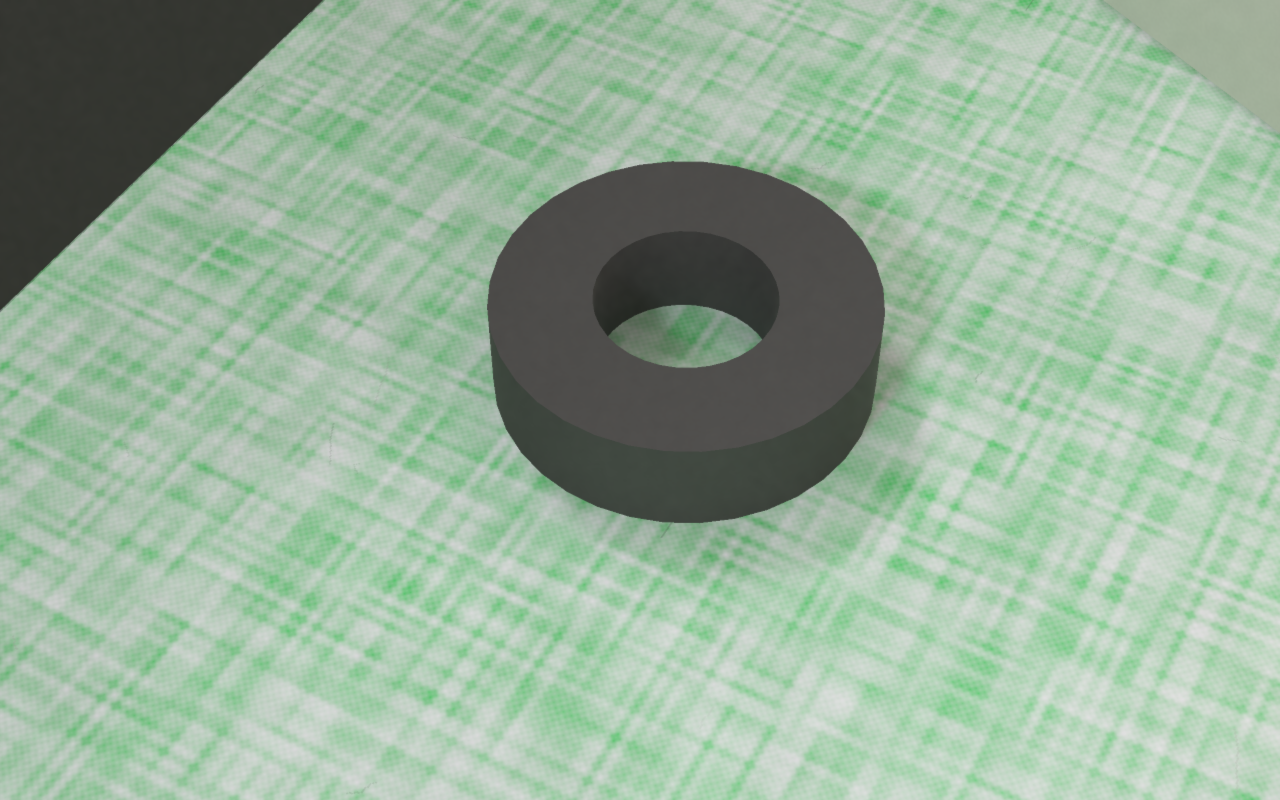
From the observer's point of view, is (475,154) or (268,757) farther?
(475,154)

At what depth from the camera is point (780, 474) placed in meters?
0.34

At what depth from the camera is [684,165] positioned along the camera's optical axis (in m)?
0.37

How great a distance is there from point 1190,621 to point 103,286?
20.2 centimetres

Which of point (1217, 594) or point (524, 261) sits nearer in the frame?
point (1217, 594)

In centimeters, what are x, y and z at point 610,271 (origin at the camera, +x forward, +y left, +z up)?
(36.1, 0.5, 2.2)

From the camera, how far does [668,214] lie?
1.199ft

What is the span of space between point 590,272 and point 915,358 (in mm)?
61

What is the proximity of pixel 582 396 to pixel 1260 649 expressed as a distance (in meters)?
0.12

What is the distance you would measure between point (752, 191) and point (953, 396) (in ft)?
0.17

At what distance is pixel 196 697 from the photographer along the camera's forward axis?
32.3 centimetres

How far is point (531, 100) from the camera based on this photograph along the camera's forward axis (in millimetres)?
414

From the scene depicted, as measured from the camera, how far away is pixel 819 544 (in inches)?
13.47

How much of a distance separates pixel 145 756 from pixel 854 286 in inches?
5.51

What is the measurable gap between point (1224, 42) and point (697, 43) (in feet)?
0.34

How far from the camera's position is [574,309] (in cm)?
35.1

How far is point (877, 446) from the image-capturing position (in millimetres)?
356

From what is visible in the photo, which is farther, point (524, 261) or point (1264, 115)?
point (1264, 115)

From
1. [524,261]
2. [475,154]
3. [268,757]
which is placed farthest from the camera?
[475,154]

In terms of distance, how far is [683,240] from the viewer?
36.5 centimetres

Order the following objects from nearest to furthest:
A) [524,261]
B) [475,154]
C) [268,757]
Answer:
[268,757], [524,261], [475,154]

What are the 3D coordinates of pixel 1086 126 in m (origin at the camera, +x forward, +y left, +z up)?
(0.408, -0.088, 0.054)

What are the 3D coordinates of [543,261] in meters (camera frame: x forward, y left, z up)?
(0.358, 0.017, 0.024)
